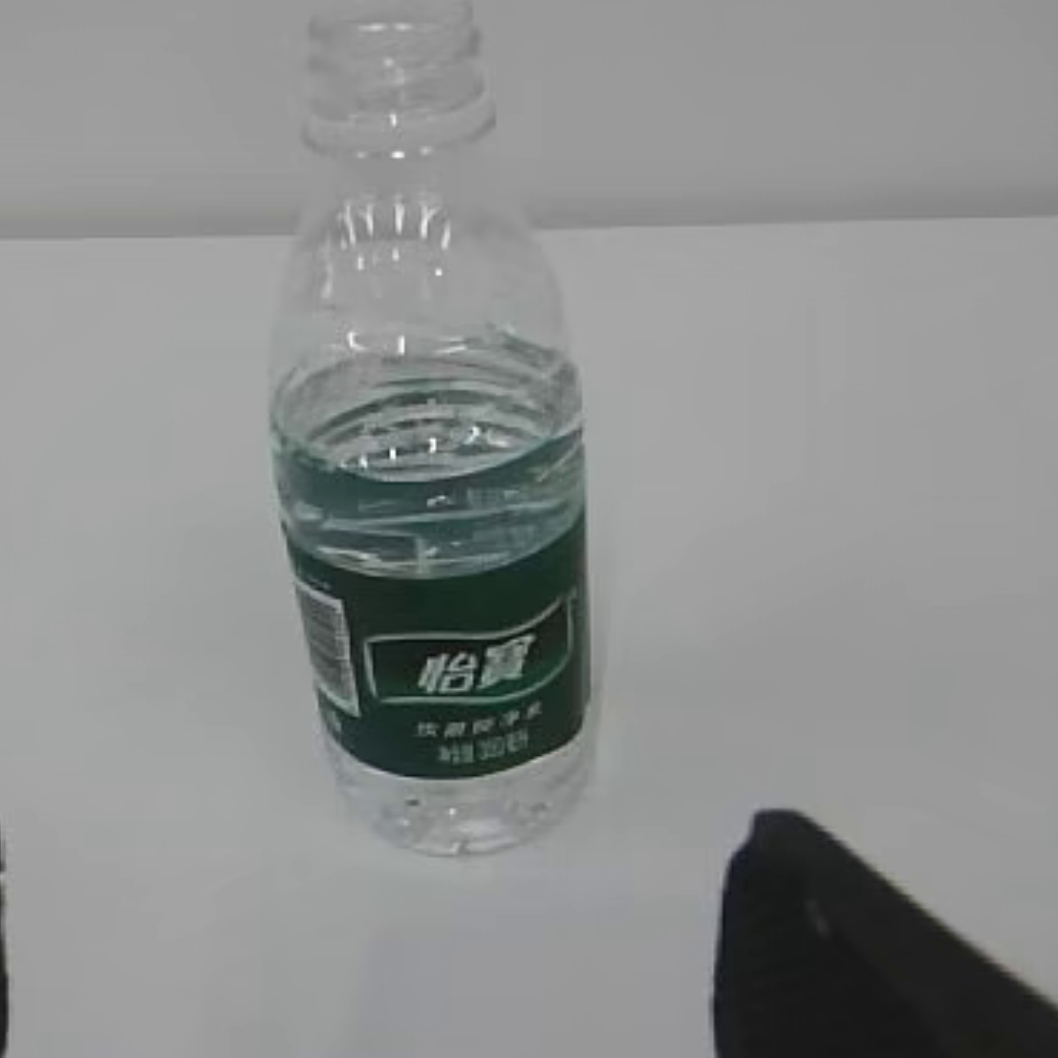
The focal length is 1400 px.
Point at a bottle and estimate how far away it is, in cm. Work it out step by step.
Location: (425, 405)
Edges: (271, 432), (580, 419)
Size in pixels = sqrt((580 - 271)^2 + (432 - 419)^2) = 309 px
Real size: about 5.9 cm
Depth = focal length * real size / size in pixels = 1400 * 5.9 / 309 = 26.7 cm
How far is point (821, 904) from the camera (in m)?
0.098
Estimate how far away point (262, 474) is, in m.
0.447
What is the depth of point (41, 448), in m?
0.474
